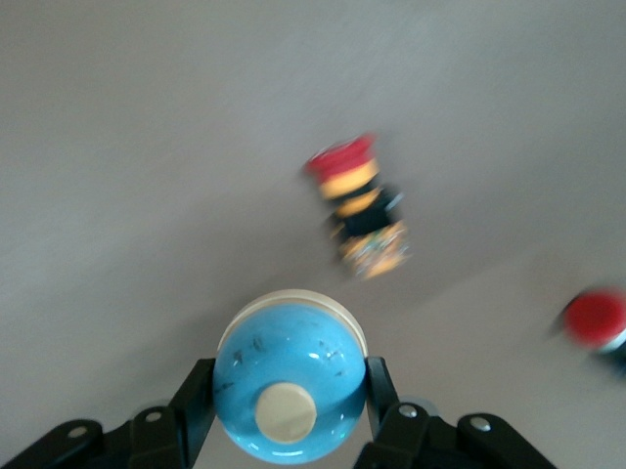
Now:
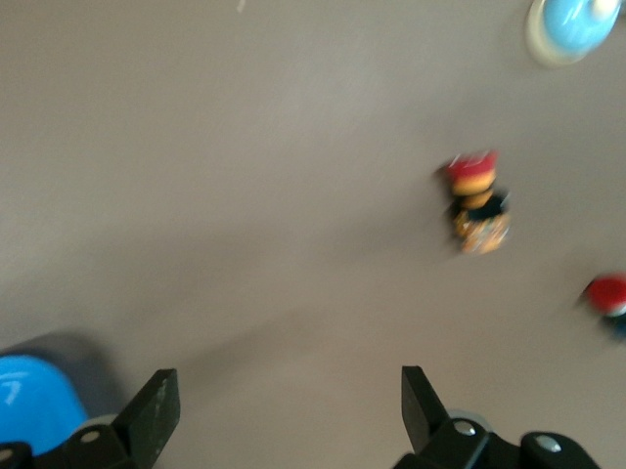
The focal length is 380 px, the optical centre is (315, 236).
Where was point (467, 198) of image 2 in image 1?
[340, 203]
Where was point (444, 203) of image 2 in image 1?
[320, 214]
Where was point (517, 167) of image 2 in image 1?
[430, 150]
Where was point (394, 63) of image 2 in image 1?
[218, 29]
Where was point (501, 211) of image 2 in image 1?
[388, 218]
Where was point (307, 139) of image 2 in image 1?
[115, 148]
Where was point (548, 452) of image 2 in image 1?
on the gripper
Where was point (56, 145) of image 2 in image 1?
out of view
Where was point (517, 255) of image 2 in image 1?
[446, 273]
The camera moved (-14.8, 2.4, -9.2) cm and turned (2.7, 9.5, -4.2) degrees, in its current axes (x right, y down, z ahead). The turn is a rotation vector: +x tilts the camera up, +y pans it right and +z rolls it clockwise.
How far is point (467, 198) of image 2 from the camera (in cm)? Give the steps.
In image 1: (340, 203)
Lens distortion: small
With the camera's turn undone = (340, 203) rotated by (-2.7, -9.5, 4.2) degrees = (279, 221)
Parallax in x = 279 - 467 = -188 px
Pixels from centre = 279 - 315 = -36 px
Depth = (focal length * move right - pixels from centre * move ahead) / parallax = (380 * (-14.8) - (-36) * (-9.2)) / (-188) = (-5624 - 331.2) / (-188) = -5955.2 / (-188) = 31.7 cm
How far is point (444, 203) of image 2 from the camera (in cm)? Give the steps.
In image 1: (320, 214)
Lens distortion: small
With the camera's turn undone = (320, 214) rotated by (-2.7, -9.5, 4.2) degrees = (258, 230)
Parallax in x = 258 - 444 = -186 px
Pixels from centre = 258 - 315 = -57 px
Depth = (focal length * move right - pixels from centre * move ahead) / parallax = (380 * (-14.8) - (-57) * (-9.2)) / (-186) = (-5624 - 524.4) / (-186) = -6148.4 / (-186) = 33.1 cm
